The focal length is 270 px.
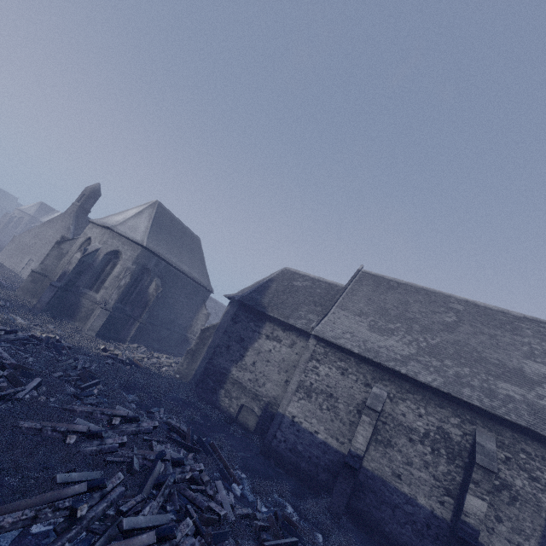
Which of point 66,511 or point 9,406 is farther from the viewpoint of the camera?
point 9,406

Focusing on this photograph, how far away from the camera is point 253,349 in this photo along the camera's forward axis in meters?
17.9

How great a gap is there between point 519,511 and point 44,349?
20.8 metres

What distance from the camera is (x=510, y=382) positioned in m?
12.8

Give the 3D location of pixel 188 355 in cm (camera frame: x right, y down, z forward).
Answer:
(-669, 648, 2150)

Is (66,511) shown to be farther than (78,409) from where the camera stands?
No

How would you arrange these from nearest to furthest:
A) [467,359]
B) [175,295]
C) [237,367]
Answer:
1. [467,359]
2. [237,367]
3. [175,295]

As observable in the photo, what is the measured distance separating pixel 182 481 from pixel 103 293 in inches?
649

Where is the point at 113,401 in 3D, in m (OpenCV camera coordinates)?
(-6.44, 5.17, 10.98)

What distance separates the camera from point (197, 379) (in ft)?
61.6

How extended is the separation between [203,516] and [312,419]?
27.7 ft

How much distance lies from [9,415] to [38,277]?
17.2 metres

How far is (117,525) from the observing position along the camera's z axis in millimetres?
5746

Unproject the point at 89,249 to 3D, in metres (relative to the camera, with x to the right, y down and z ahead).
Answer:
(-13.43, -1.71, 19.94)

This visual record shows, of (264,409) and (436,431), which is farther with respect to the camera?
(264,409)

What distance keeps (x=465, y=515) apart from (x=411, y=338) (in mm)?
7467

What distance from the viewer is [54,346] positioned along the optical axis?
531 inches

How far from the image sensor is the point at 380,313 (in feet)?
55.8

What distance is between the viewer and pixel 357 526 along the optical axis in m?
11.9

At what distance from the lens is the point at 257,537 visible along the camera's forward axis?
7793 millimetres

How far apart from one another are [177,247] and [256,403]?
16.3 metres

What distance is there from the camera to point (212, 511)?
7492 millimetres

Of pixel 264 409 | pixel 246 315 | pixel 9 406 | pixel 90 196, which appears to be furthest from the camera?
pixel 90 196
